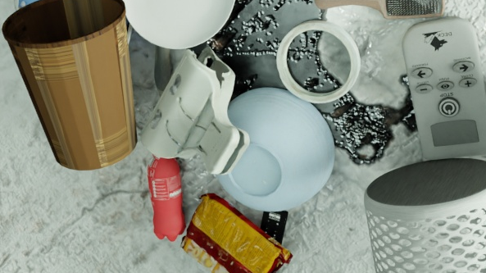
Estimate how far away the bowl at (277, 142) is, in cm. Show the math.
Edges: (275, 88), (275, 212)
True size ≈ 14.3 cm
Size in the image = 212 - 88 = 124 px
Focal length ≈ 750 px
Depth = focal length * true size / size in the image = 750 * 14.3 / 124 = 86.5 cm
